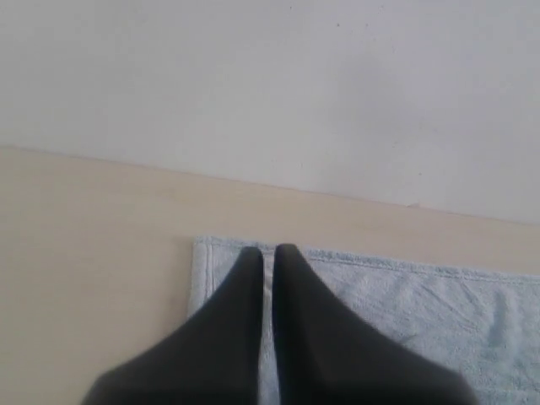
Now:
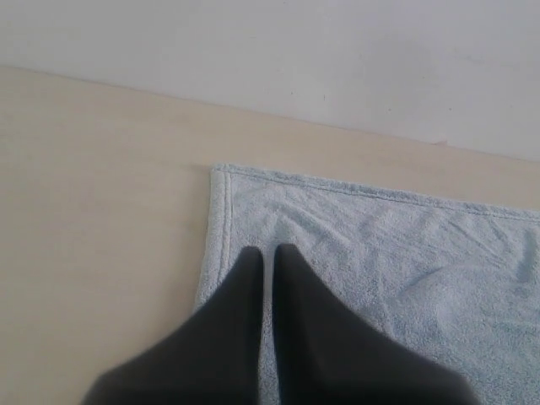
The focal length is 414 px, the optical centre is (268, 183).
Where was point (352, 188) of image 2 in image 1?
[329, 256]
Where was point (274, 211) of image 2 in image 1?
hidden
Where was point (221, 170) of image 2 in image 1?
[203, 242]
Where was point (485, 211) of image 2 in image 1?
[457, 274]
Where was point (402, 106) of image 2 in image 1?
[375, 173]
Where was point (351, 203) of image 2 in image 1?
[328, 271]
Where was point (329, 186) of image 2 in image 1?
[307, 254]
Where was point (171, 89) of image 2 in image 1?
[157, 162]
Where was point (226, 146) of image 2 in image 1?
[208, 217]
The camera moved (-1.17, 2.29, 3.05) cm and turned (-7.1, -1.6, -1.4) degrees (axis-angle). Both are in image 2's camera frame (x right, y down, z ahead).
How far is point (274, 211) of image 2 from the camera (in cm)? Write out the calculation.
Match in image 1: hidden, so can't triangulate
Depth ≈ 46.3 cm
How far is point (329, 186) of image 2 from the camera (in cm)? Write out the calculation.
Match in image 1: (307, 254)
Lens distortion: small
Corrected for the turn = (307, 254) rotated by (7.1, 1.6, 1.4) degrees = (317, 203)
Parallax in y = 203 − 186 = 17 px
Pixels from centre = 203 − 183 = 20 px
Depth = (focal length × move down − pixels from centre × move ahead) / parallax = (414 × 2.29 − 20 × 3.05) / 17 = (948.06 − 61) / 17 = 887.06 / 17 = 52.2 cm
